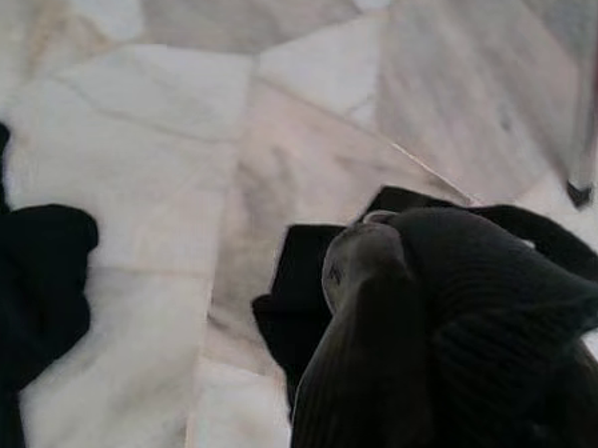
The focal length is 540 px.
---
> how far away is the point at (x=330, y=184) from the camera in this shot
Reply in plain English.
The scene depth at the point at (x=330, y=184) is 0.710 meters.
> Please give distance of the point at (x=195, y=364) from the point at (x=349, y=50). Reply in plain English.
The distance from the point at (x=195, y=364) to the point at (x=349, y=50) is 0.466 meters.
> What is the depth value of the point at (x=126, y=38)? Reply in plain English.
Measured from the camera, the point at (x=126, y=38) is 0.798 meters away.
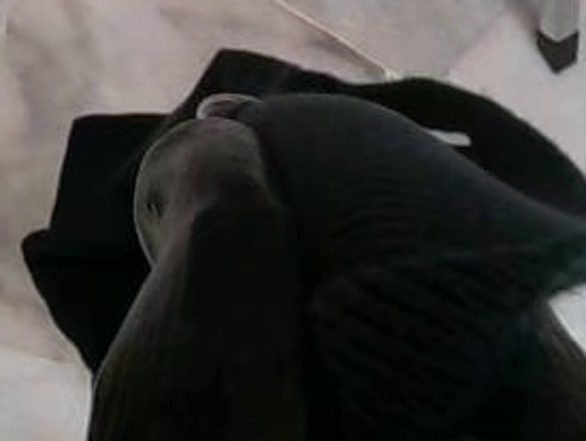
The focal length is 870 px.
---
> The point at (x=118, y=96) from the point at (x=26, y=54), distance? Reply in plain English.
The distance of the point at (x=118, y=96) from the point at (x=26, y=54) is about 0.085 meters.
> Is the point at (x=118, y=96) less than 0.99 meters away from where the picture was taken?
Yes
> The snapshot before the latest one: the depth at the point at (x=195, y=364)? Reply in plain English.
The estimated depth of the point at (x=195, y=364) from the camera is 0.658 meters.
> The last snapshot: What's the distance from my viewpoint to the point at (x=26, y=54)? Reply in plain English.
The distance between the lens and the point at (x=26, y=54) is 0.681 meters.
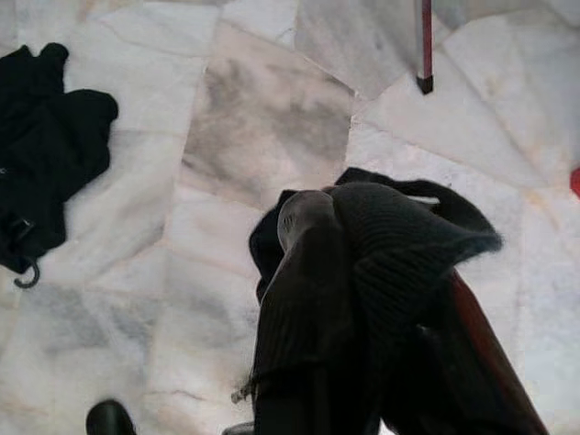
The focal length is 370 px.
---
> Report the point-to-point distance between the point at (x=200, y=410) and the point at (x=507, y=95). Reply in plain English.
The segment joining the point at (x=200, y=410) and the point at (x=507, y=95) has a length of 0.814 meters.
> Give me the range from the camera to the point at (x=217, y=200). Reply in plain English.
Relative to the camera, the point at (x=217, y=200) sits at a depth of 0.700 meters.
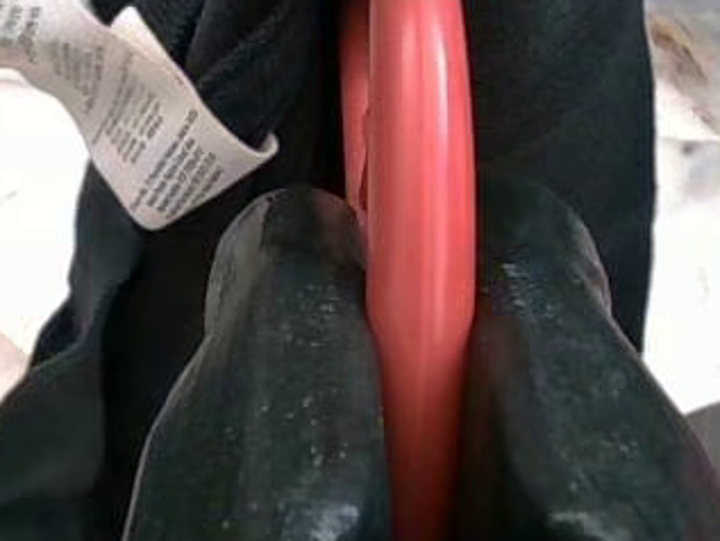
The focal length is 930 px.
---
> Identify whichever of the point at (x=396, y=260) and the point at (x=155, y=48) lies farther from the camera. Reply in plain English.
When the point at (x=396, y=260) and the point at (x=155, y=48) are compared by camera distance, the farther is the point at (x=155, y=48).
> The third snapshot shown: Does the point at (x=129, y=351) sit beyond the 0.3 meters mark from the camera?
Yes
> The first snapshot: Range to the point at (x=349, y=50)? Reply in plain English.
The distance between the lens and the point at (x=349, y=50) is 0.760 meters.
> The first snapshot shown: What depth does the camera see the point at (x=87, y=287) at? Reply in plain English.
The estimated depth of the point at (x=87, y=287) from the camera is 0.691 meters.
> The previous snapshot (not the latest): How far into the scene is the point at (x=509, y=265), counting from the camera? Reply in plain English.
The camera is separated from the point at (x=509, y=265) by 0.659 meters.
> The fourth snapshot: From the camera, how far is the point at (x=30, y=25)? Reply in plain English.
As far as I can tell, the point at (x=30, y=25) is 0.123 meters from the camera.
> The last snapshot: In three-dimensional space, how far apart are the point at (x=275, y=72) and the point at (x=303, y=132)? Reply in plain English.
The point at (x=275, y=72) and the point at (x=303, y=132) are 0.012 meters apart.
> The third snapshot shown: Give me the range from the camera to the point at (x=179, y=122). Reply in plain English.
The camera sees the point at (x=179, y=122) at a depth of 0.743 meters.
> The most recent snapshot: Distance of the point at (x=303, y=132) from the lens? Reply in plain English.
Relative to the camera, the point at (x=303, y=132) sits at a depth of 0.113 meters.
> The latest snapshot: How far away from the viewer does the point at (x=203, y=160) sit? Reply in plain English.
The camera sees the point at (x=203, y=160) at a depth of 0.118 meters.
